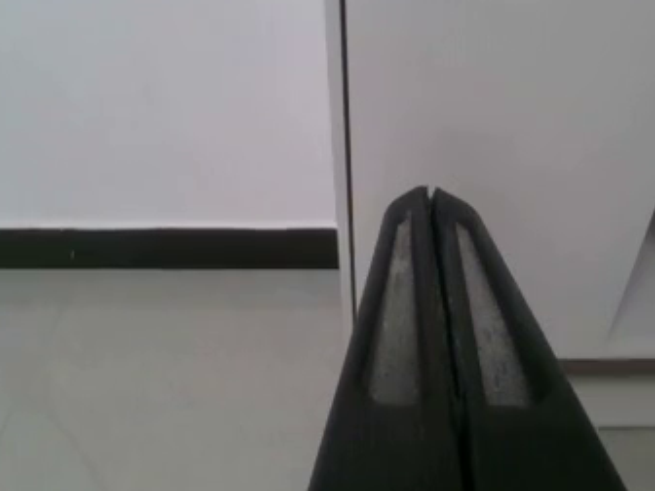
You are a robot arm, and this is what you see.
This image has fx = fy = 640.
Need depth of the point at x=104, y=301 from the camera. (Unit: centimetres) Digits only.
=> 76.4
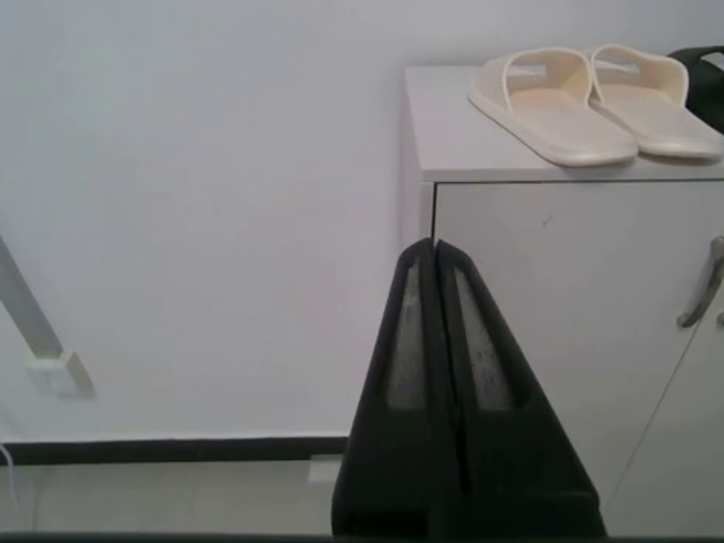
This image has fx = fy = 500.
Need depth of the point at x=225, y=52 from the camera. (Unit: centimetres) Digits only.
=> 51.6
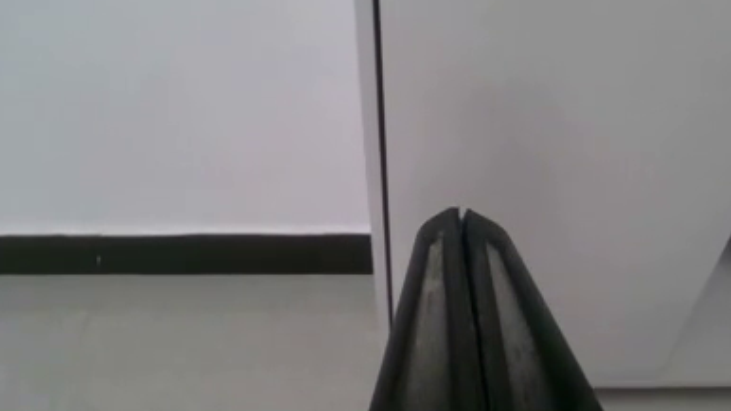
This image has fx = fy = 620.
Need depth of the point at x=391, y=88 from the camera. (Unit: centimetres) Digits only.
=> 30.9
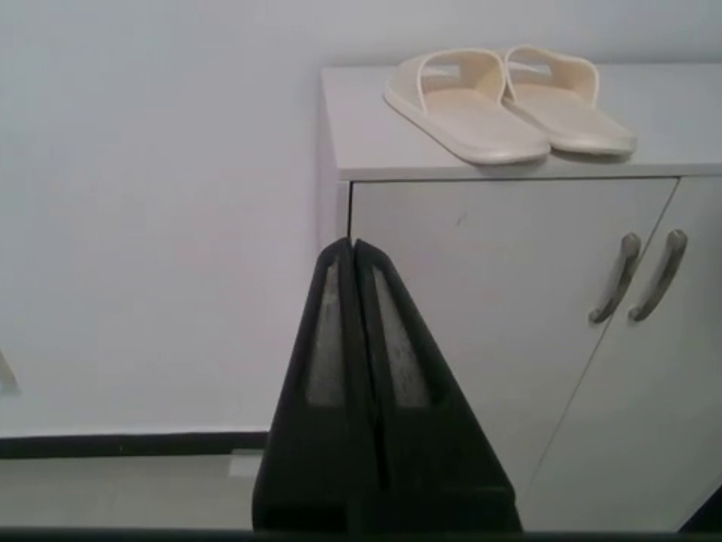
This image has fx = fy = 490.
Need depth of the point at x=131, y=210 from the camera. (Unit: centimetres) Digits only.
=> 57.6
